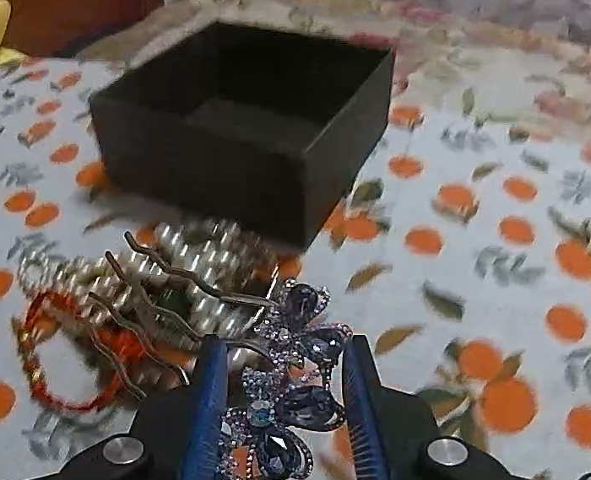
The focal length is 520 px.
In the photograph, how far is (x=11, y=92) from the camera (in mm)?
393

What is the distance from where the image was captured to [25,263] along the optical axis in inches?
9.62

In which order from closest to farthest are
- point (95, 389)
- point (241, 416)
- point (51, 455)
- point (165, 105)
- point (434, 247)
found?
point (241, 416)
point (51, 455)
point (95, 389)
point (434, 247)
point (165, 105)

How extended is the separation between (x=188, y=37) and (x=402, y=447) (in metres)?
0.292

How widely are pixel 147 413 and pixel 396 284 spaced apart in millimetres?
160

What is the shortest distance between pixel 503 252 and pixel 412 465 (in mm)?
191

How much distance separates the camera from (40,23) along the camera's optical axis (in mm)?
990

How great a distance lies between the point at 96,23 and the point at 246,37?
3.456ft

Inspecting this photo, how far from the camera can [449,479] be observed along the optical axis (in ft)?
0.242

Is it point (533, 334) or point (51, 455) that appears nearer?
point (51, 455)

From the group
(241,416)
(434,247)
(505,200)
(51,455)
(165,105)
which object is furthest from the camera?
(165,105)

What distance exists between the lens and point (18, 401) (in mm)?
187

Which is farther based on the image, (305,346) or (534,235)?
(534,235)

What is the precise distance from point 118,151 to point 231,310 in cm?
11.6

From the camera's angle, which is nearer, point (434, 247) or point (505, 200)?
point (434, 247)

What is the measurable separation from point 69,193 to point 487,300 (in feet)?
0.771

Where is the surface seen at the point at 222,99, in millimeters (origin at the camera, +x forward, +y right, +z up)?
(355, -51, 99)

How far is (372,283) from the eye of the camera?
23.6 cm

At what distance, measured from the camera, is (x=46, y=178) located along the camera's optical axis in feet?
0.978

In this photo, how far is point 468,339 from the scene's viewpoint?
211mm

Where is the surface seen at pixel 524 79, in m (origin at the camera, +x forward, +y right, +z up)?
(1.022, 0.503, 0.347)

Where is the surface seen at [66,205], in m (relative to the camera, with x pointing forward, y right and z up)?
(0.279, -0.132, 0.019)

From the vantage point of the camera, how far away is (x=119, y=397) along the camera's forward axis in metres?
0.191
